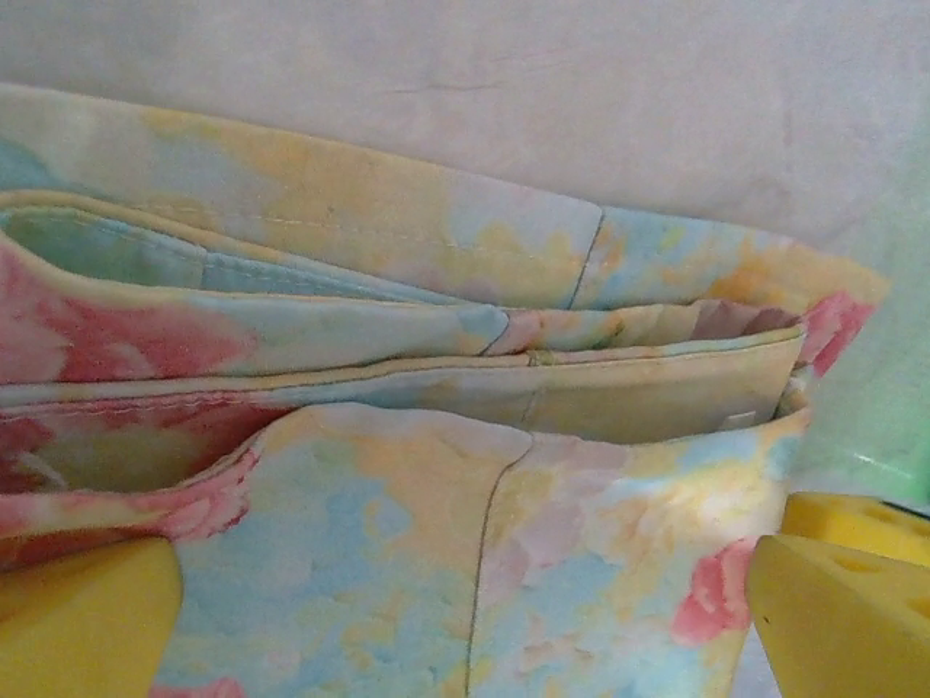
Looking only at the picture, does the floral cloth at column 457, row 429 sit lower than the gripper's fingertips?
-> no
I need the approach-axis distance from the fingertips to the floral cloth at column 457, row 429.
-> 1.8cm
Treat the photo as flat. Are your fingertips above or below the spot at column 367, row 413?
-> below
